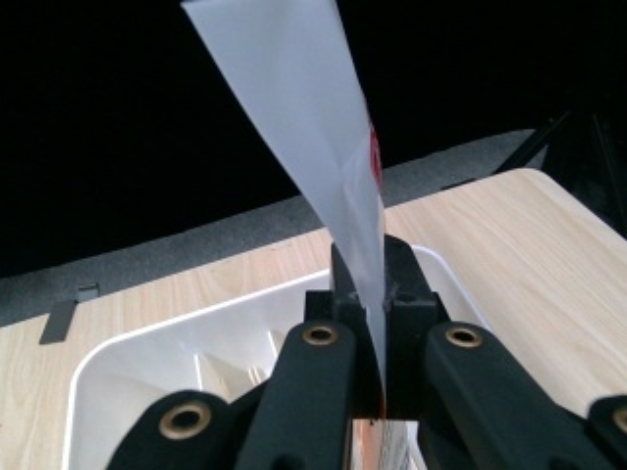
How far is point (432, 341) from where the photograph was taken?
7.0cm

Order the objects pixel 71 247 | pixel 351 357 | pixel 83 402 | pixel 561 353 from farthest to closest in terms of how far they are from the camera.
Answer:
pixel 71 247 > pixel 561 353 > pixel 83 402 > pixel 351 357

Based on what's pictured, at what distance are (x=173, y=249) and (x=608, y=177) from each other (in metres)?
1.269

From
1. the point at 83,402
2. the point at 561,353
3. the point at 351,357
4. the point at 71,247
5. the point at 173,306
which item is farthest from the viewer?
the point at 71,247

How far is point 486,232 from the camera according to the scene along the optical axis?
0.407 m

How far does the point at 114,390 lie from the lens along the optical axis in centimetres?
27.1

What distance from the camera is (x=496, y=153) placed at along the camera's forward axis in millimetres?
1399

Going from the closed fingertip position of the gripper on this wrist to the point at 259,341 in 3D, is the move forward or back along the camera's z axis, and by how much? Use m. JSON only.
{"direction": "forward", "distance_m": 0.188}

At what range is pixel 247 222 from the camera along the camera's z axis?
4.316 feet

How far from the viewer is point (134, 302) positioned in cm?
40.1

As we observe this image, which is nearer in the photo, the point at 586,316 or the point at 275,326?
the point at 275,326

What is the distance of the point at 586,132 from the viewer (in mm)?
1177

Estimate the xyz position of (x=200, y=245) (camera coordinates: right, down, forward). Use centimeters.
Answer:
(-33.4, 3.2, 127.4)

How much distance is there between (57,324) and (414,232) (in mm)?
344

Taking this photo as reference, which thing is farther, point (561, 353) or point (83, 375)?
point (561, 353)

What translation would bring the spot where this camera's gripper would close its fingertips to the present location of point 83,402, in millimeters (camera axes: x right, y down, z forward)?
(-142, 86, 130)

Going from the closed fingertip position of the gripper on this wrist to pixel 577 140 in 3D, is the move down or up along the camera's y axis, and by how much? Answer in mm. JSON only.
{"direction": "up", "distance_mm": 283}

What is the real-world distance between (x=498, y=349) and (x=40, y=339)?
42.5cm

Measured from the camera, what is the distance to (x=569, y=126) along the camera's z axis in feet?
3.825

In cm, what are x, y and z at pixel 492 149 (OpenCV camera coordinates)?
(60.6, -28.8, 141.6)

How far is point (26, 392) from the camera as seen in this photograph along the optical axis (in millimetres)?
347

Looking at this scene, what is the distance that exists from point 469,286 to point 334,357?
0.330m

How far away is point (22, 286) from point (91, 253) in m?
0.380

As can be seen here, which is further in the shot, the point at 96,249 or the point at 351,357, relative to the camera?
the point at 96,249

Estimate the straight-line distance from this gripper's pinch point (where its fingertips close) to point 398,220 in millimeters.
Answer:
331

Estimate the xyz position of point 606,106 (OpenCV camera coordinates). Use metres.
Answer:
(0.784, -0.344, 1.110)

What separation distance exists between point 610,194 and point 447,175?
1.487 feet
